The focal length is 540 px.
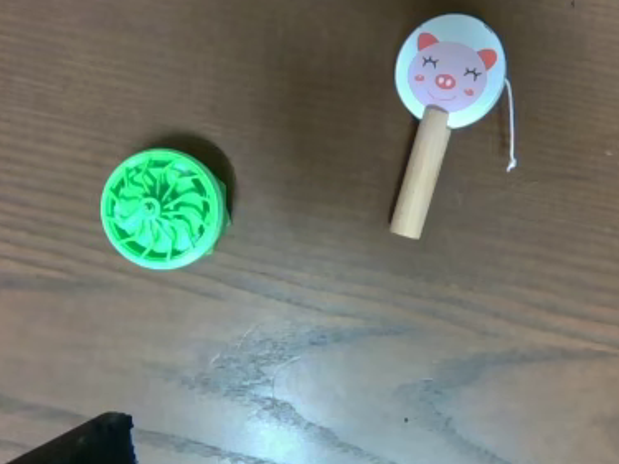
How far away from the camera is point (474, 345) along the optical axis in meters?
0.254

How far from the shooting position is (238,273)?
0.263 metres

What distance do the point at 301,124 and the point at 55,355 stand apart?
0.526 feet

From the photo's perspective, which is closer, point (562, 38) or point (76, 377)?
point (562, 38)

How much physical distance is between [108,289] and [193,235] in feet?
0.194

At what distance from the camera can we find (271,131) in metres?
0.260

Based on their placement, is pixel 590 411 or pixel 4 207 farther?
pixel 4 207

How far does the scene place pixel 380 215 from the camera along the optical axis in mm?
257

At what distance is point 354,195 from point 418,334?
0.074 meters

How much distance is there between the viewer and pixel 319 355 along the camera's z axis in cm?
26.0

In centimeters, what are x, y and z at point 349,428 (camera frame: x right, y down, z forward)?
(2.0, 9.7, 26.0)

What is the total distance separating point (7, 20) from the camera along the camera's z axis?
0.269 m

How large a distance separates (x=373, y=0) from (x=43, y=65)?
0.156 metres

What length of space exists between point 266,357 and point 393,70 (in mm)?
151

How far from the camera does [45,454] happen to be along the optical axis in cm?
7.9

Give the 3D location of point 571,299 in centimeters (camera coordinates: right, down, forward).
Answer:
(13.0, 3.3, 25.0)

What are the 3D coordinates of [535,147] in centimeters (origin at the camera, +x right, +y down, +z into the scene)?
(11.0, -4.1, 25.1)

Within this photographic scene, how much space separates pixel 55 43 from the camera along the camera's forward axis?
0.877 ft

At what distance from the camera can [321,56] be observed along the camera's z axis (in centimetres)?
25.8

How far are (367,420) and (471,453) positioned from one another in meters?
0.055
